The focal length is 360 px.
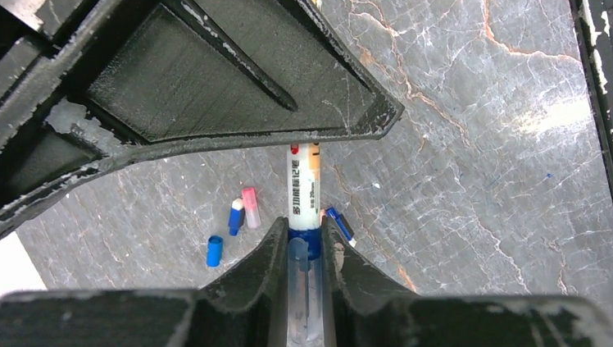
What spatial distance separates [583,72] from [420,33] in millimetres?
111

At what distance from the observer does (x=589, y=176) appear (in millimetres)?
250

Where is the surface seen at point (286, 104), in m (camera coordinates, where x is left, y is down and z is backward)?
(0.006, -0.020, -0.103)

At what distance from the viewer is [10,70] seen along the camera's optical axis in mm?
70

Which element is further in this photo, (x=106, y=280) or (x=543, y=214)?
(x=106, y=280)

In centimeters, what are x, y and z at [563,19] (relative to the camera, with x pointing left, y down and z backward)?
(-16.9, -10.1, -23.1)

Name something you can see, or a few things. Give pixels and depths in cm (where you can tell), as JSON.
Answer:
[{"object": "loose blue cap", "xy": [215, 249], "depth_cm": 37.8}, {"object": "blue-tipped pen", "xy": [341, 224]}]

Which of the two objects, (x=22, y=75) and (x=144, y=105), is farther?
(x=144, y=105)

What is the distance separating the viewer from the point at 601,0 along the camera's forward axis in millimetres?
222

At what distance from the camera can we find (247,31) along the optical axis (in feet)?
0.317

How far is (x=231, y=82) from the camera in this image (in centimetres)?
9.8

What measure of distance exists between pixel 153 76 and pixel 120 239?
41.7cm

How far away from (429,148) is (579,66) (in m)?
0.111

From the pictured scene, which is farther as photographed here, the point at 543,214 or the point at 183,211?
the point at 183,211

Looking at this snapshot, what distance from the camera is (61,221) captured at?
476 millimetres

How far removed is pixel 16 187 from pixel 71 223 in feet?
1.515

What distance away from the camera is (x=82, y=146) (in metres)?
0.082

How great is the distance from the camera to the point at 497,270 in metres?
0.292
